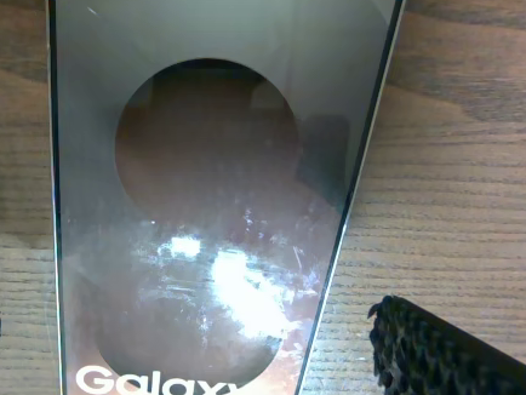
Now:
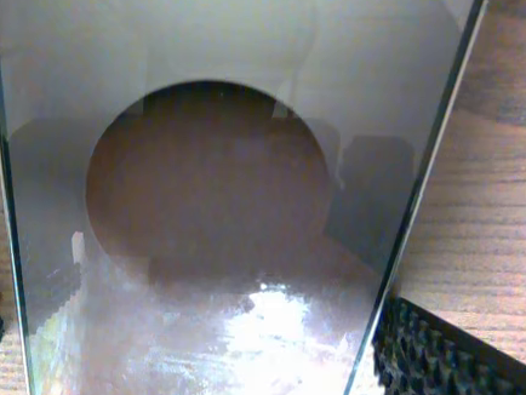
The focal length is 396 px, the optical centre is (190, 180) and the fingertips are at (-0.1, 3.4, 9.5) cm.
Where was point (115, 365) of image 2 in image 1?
[130, 293]
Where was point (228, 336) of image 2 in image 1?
[222, 266]
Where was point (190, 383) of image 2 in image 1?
[191, 309]
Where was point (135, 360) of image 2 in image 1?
[146, 289]
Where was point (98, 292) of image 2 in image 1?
[120, 229]
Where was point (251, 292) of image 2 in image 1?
[240, 229]
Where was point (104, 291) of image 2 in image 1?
[125, 228]
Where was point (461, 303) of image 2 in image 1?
[409, 246]
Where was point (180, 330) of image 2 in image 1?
[184, 262]
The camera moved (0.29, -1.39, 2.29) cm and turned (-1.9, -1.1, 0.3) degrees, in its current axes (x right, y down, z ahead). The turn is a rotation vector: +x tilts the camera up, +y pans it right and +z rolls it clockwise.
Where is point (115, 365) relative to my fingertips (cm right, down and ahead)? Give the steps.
In image 1: (130, 293)
Lens distortion: small
Corrected for the turn = (130, 293) rotated by (1.9, 1.1, -0.3) degrees = (139, 279)
Shift in y = 279 − 365 = -86 px
Pixels from centre = 279 − 180 = 99 px
Depth = (focal length × move down − pixels from centre × move ahead) ÷ shift = (396 × (-1.39) − 99 × 2.29) ÷ (-86) = (-550.44 − 226.71) ÷ (-86) = -777.15 ÷ (-86) = 9.0 cm
Right of the camera = (x − centre x) × depth ÷ focal length = (115 − 190) × 9.0 ÷ 396 = -1.7 cm
Down from the camera = (y − centre y) × depth ÷ focal length = (365 − 180) × 9.0 ÷ 396 = 4.2 cm
From the fingertips = (right, down, depth) − fingertips = (-1.7, 4.2, 9.0) − (-0.1, 3.4, 9.5) = (-1.6, 0.8, -0.5) cm
Is that point where the fingertips would close? yes
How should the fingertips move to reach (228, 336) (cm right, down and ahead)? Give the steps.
In image 1: (222, 266)
Lens distortion: small
Corrected for the turn = (222, 266) rotated by (1.9, 1.1, -0.3) degrees = (230, 252)
Shift in y = 252 − 336 = -84 px
Pixels from centre = 252 − 180 = 72 px
Depth = (focal length × move down − pixels from centre × move ahead) ÷ shift = (396 × (-1.39) − 72 × 2.29) ÷ (-84) = (-550.44 − 164.88) ÷ (-84) = -715.32 ÷ (-84) = 8.5 cm
Right of the camera = (x − centre x) × depth ÷ focal length = (228 − 190) × 8.5 ÷ 396 = 0.8 cm
Down from the camera = (y − centre y) × depth ÷ focal length = (336 − 180) × 8.5 ÷ 396 = 3.3 cm
From the fingertips = (right, down, depth) − fingertips = (0.8, 3.3, 8.5) − (-0.1, 3.4, 9.5) = (0.9, -0.1, -1.0) cm
Is that point where the fingertips would close? yes
